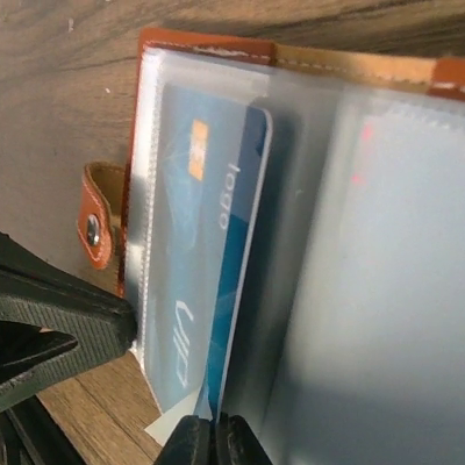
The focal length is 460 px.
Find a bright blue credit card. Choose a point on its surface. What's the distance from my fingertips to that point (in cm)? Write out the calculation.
Where the fingertips would meet: pixel (213, 442), depth ≈ 9.5 cm
Bright blue credit card: pixel (214, 138), depth ≈ 9.1 cm
Ahead = object depth - fingertip depth = 9.1 - 9.5 = -0.4 cm
Right of the fingertips ≈ 0.0 cm
Down from the fingertips ≈ -6.2 cm
Straight-line distance = sqrt(ahead^2 + right^2 + down^2) = sqrt((-0.4)^2 + 0.0^2 + (-6.2)^2) = 6.2 cm
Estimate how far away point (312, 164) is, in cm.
8.1
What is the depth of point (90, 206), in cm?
13.5
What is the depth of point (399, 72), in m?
0.069
